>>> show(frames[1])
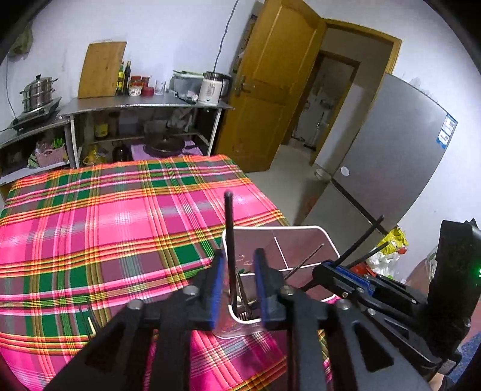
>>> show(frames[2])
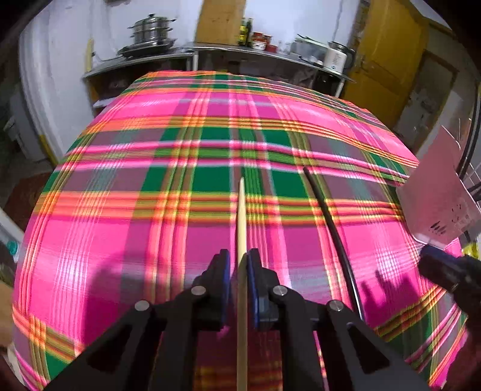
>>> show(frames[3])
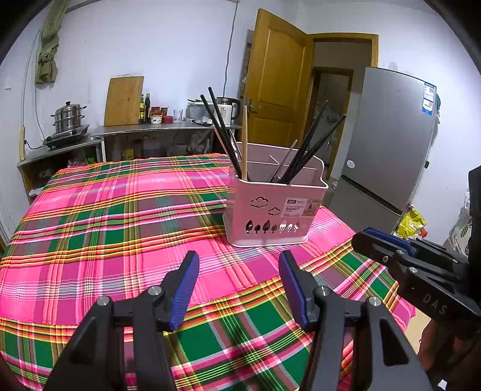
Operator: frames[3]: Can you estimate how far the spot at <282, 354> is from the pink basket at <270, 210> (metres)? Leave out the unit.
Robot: 0.190
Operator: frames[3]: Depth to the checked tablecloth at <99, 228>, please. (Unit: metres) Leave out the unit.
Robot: 0.256
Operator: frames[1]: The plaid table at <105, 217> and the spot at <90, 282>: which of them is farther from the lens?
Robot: plaid table at <105, 217>
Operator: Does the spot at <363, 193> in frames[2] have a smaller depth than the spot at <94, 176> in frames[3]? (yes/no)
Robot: yes
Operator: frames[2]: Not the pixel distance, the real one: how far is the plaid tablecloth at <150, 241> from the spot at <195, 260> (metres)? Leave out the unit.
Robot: 0.037
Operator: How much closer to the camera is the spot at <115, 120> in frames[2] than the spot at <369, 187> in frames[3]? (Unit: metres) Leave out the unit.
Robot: 0.665
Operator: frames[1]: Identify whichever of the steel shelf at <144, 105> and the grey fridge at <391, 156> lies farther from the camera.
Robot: steel shelf
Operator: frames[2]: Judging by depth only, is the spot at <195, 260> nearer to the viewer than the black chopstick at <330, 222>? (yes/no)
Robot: yes
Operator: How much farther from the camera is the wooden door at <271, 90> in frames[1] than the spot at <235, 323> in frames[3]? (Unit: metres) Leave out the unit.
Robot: 1.188
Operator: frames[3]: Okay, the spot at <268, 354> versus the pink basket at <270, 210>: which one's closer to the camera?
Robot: spot at <268, 354>
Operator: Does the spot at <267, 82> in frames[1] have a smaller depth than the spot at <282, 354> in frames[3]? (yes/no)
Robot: no
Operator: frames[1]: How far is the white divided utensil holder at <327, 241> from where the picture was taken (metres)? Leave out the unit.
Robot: 0.228
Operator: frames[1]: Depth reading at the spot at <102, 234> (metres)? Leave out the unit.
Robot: 0.264
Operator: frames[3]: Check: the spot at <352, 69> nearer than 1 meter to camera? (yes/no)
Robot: no
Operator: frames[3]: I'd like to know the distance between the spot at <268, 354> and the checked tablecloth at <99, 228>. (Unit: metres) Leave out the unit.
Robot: 0.315
